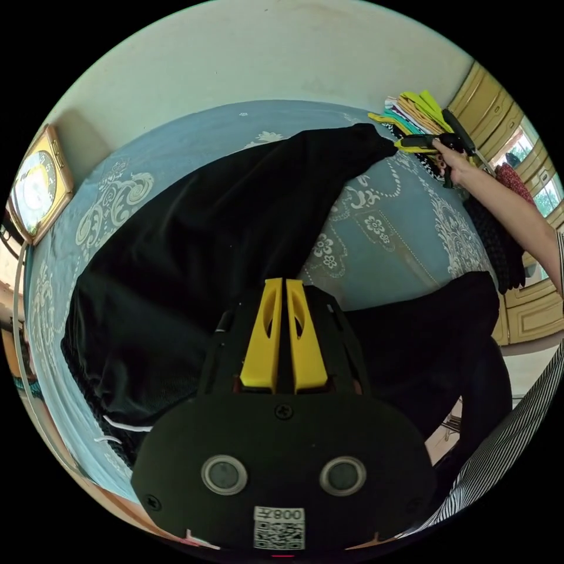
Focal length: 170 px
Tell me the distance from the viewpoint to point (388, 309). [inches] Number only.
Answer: 10.4
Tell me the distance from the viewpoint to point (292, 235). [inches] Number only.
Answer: 10.8
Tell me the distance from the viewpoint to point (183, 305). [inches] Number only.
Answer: 9.0
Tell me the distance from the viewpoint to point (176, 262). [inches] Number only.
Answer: 9.6
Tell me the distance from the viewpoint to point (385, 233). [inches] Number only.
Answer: 13.4
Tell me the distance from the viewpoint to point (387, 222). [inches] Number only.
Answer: 13.8
